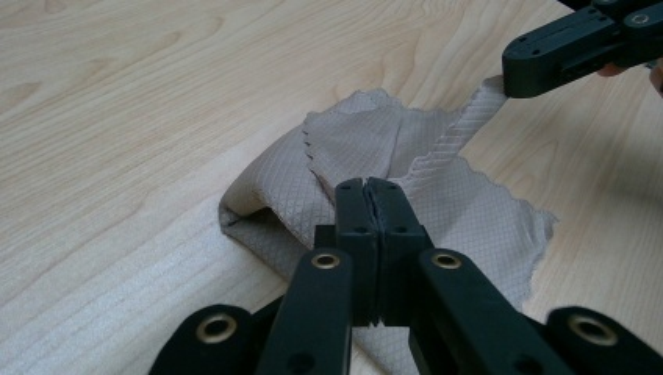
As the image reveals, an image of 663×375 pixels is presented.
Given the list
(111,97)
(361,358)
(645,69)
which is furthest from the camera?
(645,69)

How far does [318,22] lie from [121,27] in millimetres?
133

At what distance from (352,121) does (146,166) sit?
105 millimetres

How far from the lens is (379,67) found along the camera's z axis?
0.804ft

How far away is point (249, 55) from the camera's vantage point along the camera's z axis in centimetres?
22.3

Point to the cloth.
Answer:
[351, 141]

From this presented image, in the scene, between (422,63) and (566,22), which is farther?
(422,63)

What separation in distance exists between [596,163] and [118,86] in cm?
31.4

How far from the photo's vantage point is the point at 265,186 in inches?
4.13

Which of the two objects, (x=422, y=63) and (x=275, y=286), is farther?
(x=422, y=63)

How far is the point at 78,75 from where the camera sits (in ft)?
0.608

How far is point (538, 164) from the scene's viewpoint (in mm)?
226

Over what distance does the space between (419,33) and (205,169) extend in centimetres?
21.3

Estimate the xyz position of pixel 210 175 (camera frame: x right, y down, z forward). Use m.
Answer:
(-0.061, -0.006, 0.170)

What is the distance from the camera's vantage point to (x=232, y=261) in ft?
0.491

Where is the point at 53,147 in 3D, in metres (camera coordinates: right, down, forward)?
(-0.132, -0.019, 0.160)

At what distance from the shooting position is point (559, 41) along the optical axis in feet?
0.457

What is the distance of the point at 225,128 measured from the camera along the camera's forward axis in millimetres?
187
